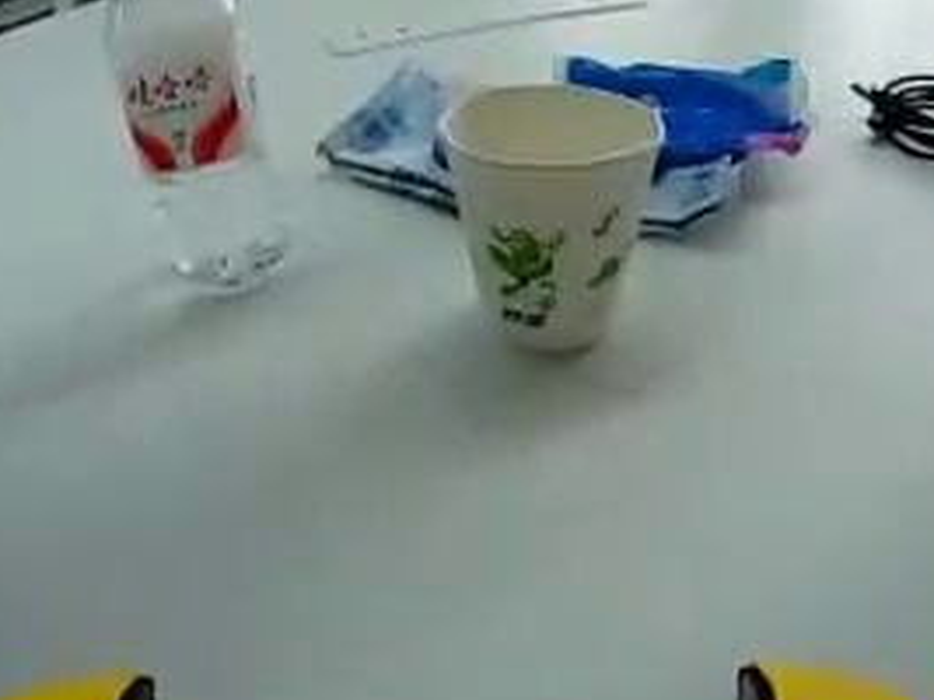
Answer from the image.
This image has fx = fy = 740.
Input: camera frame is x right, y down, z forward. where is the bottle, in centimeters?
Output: (-10.0, -11.5, 23.7)
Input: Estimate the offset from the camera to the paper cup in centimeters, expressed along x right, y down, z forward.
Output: (3.1, -5.5, 21.2)
